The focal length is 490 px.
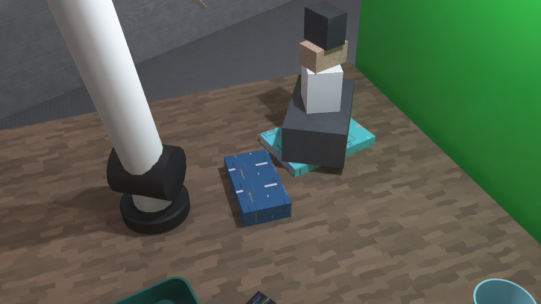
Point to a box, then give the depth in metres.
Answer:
(257,187), 0.993 metres

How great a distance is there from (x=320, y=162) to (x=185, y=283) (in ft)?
1.329

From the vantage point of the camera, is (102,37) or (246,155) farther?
(246,155)

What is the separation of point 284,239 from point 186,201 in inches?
8.16

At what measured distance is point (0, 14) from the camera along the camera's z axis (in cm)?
250.9

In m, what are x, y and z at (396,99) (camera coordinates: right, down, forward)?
(0.338, -0.140, 1.322)

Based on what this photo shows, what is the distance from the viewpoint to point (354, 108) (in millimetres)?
1289

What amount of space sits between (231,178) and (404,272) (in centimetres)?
38.2

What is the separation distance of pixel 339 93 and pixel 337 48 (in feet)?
0.309

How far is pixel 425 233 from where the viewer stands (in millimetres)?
942

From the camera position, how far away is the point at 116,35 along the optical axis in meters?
0.688

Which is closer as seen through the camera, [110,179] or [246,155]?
[110,179]

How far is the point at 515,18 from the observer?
0.881 meters

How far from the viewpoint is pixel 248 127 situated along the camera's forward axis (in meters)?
1.227

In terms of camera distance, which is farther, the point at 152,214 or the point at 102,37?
the point at 152,214

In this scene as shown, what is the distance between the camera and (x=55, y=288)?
85.5 centimetres

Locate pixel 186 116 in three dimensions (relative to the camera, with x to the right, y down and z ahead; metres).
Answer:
(-0.215, -0.091, 1.269)

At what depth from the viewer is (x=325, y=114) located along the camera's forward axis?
3.496 feet
